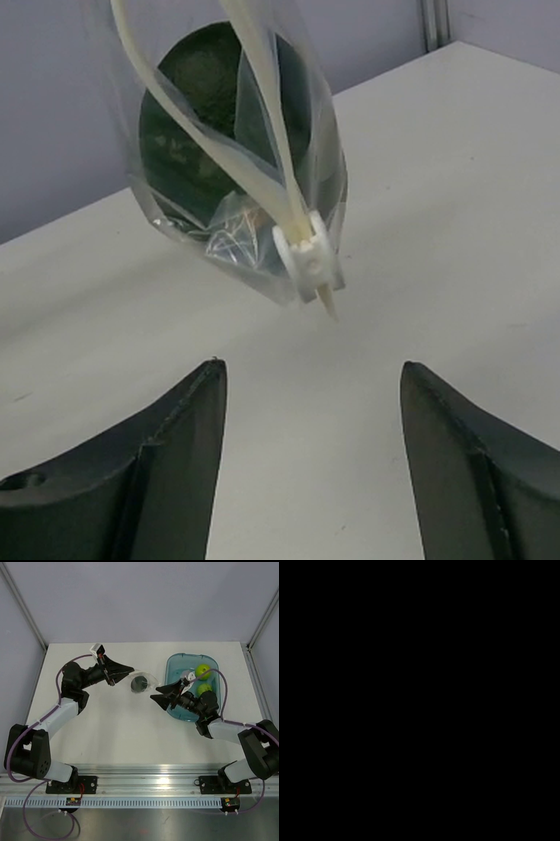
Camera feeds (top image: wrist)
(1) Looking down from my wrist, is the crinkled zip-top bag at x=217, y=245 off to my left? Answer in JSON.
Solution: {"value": true}
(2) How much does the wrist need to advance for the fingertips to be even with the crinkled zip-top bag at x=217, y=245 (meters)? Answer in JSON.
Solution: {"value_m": 0.026}
